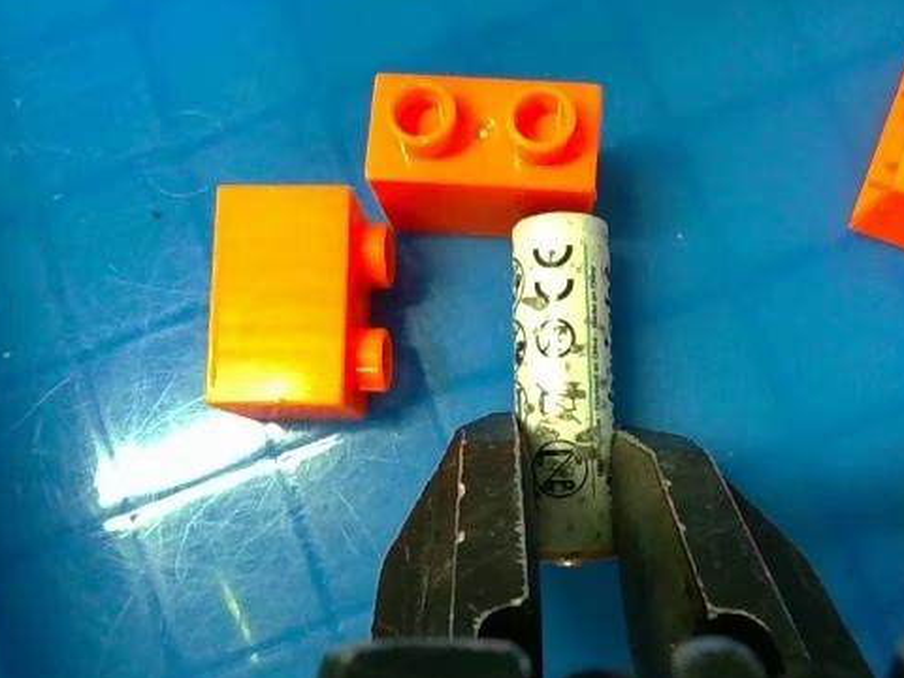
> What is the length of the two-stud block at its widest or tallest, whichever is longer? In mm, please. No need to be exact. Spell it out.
thirty millimetres
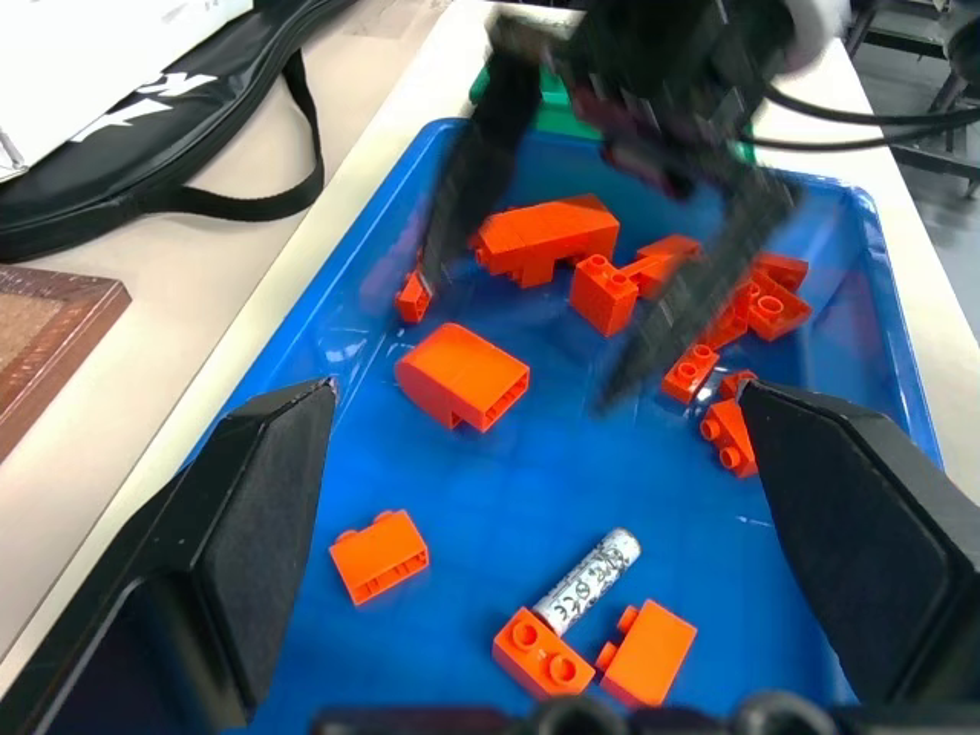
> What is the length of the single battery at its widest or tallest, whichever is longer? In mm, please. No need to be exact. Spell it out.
forty-three millimetres
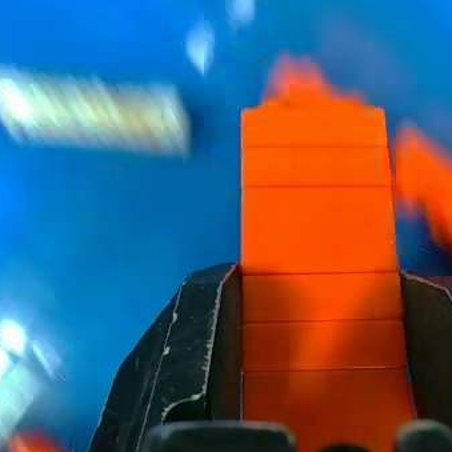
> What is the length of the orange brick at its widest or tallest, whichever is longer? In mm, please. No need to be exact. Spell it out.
thirty-one millimetres
